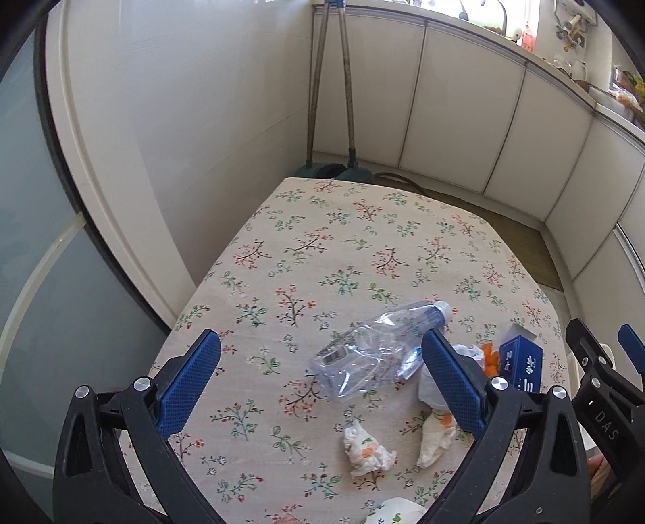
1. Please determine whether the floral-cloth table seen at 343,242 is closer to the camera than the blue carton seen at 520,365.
no
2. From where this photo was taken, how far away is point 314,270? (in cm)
The camera is 35.1 cm from point 314,270.
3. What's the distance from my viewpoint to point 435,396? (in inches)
It's roughly 8.0 in from the lens.
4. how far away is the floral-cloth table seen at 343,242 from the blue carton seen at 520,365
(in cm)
They're about 31.7 cm apart.
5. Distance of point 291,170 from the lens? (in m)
It's 0.891 m away.
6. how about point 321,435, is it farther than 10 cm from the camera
yes
